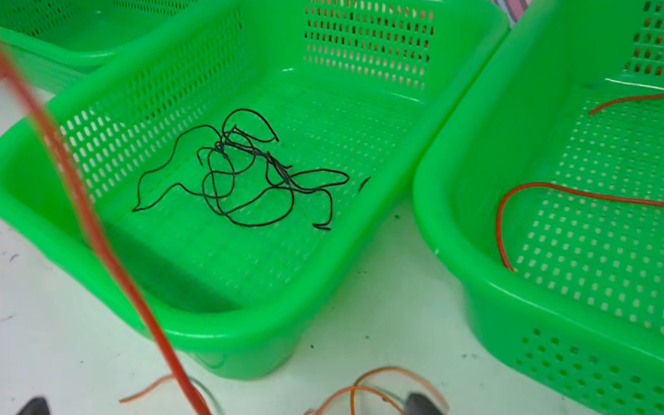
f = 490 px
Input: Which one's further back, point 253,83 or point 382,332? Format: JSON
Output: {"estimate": "point 253,83"}
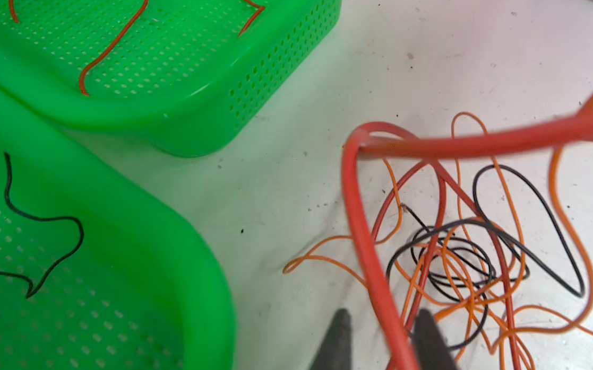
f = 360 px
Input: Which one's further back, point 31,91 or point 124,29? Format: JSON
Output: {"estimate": "point 124,29"}
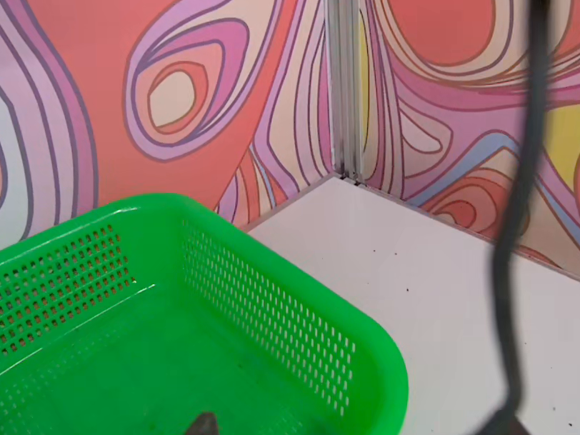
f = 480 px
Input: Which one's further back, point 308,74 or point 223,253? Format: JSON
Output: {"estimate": "point 308,74"}
